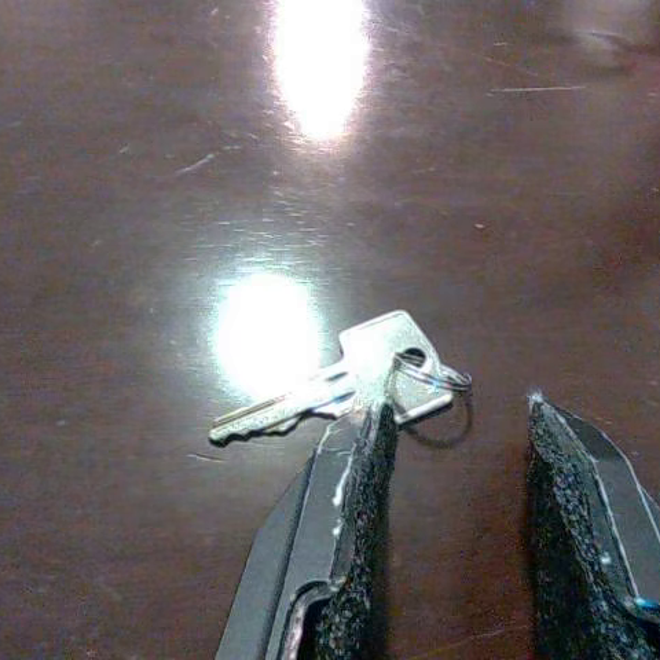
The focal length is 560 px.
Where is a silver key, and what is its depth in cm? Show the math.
Location: (365, 377)
Edges: (212, 440), (436, 352)
Size in the image = sqrt((436 - 212)^2 + (440 - 352)^2) = 241 px
True size: about 5.1 cm
Depth = focal length * true size / size in the image = 560 * 5.1 / 241 = 11.9 cm
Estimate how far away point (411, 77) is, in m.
0.184
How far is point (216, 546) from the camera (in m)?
0.099
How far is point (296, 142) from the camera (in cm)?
16.1
